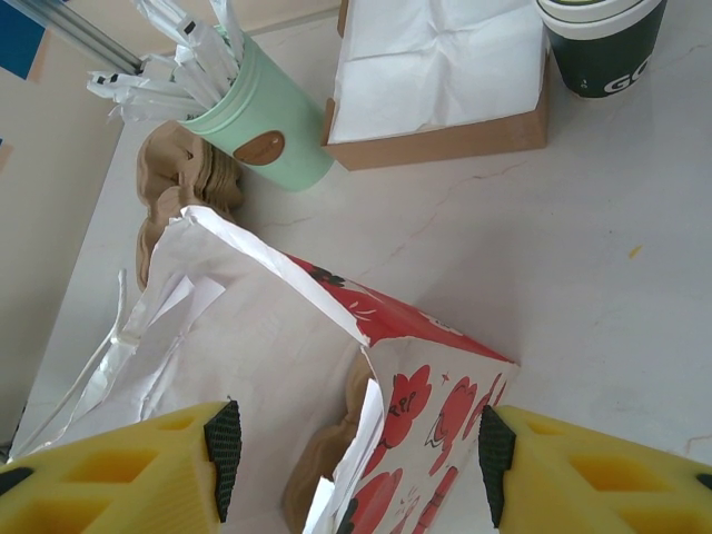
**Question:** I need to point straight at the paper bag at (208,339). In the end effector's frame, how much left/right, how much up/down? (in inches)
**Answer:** left by 3.5 inches, then down by 3.2 inches

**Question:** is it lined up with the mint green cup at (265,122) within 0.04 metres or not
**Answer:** no

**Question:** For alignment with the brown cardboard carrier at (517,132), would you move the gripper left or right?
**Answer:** right

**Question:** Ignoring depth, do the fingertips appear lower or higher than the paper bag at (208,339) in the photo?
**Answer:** lower

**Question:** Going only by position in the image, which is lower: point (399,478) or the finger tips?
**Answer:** point (399,478)

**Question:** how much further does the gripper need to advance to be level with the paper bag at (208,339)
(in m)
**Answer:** around 0.139 metres

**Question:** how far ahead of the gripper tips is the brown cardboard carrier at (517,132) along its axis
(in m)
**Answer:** around 0.312 metres

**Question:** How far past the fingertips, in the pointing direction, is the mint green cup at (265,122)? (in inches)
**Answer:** around 14.3 inches

